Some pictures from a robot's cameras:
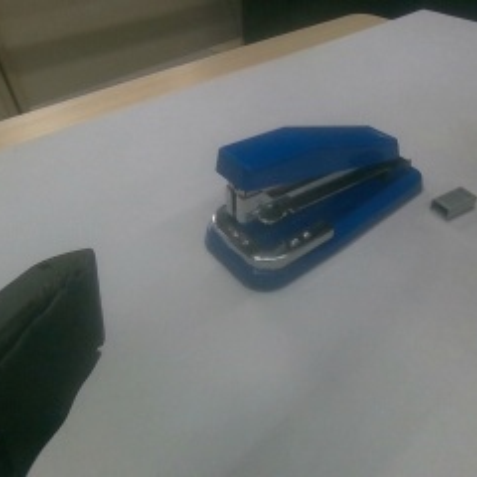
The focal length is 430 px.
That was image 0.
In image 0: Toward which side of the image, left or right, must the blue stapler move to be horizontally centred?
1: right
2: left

2

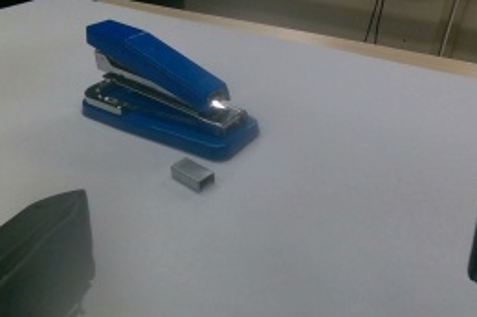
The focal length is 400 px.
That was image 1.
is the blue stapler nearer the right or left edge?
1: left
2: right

1

